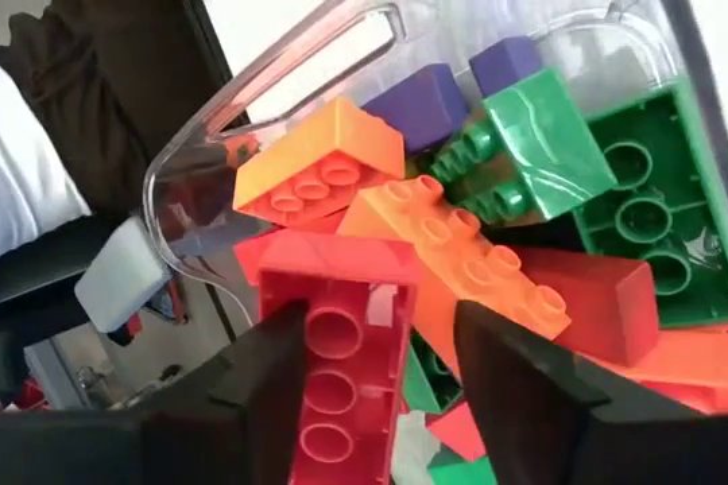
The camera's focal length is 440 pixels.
Input: depth from camera for the long red block at (339, 356)
A rough figure will do. Write numbers in words.
Output: nine centimetres
Input: Does the long red block at (339, 356) sit on the left-hand side of the gripper in this picture? (Y/N)
Output: Y
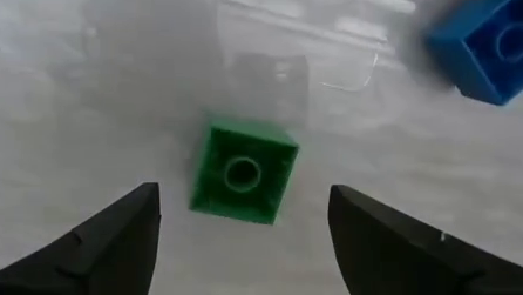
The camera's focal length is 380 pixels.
Input: depth from camera for the small blue cube at (502, 22)
A rough figure will do. Write numbers in words.
Output: thirteen centimetres
Input: Does the small blue cube at (502, 22) sit on the left-hand side of the gripper in this picture? (Y/N)
Output: N
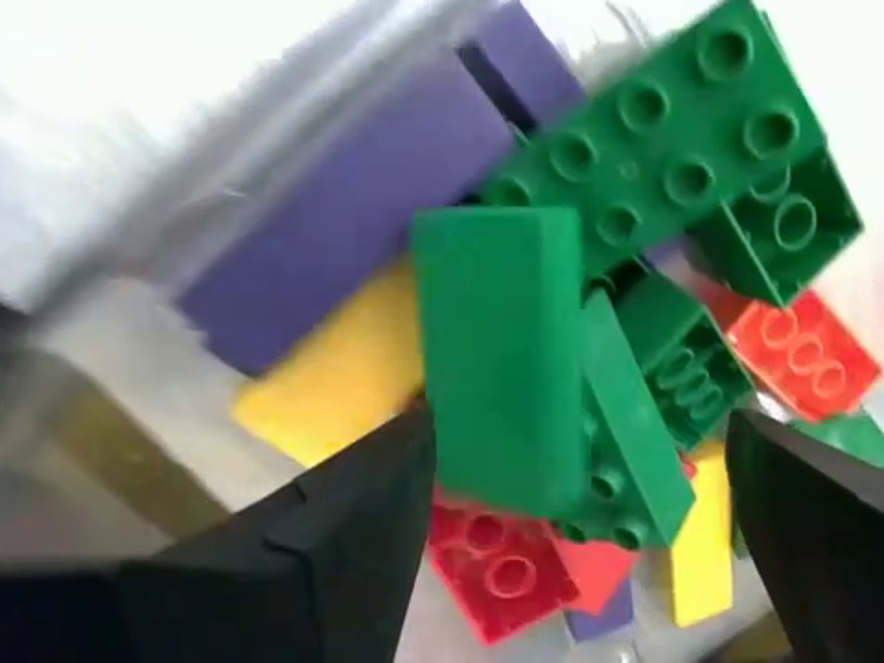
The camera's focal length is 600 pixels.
Input: depth from camera for the green block at (494, 350)
A rough figure will do. Write numbers in words.
Output: twelve centimetres
Input: Does the green block at (494, 350) sit on the left-hand side of the gripper in this picture? (Y/N)
Output: Y
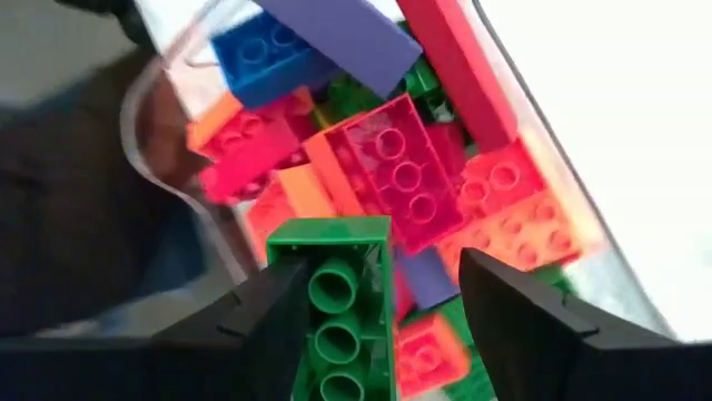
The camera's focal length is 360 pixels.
Input: depth from camera for the long green block at (338, 301)
A rough figure will do. Write numbers in words.
Output: ten centimetres
Input: Does the long green block at (338, 301) sit on the left-hand side of the gripper in this picture? (Y/N)
Output: Y
